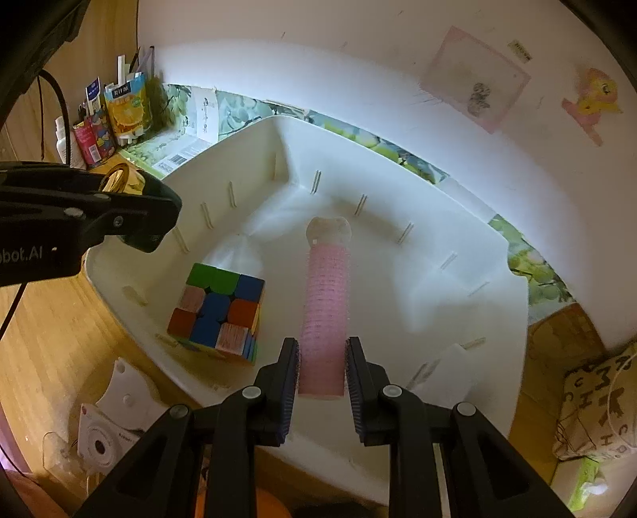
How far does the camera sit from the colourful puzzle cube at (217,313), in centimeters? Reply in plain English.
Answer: The range from the camera to the colourful puzzle cube at (217,313) is 14.4 centimeters.
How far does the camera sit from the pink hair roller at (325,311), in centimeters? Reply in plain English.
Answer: The range from the camera to the pink hair roller at (325,311) is 11.7 centimeters.
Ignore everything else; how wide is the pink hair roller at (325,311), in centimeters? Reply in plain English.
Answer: The physical width of the pink hair roller at (325,311) comes out to 2.2 centimeters.
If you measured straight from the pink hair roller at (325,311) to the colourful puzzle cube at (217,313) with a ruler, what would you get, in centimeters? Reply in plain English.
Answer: The pink hair roller at (325,311) and the colourful puzzle cube at (217,313) are 7.2 centimeters apart.
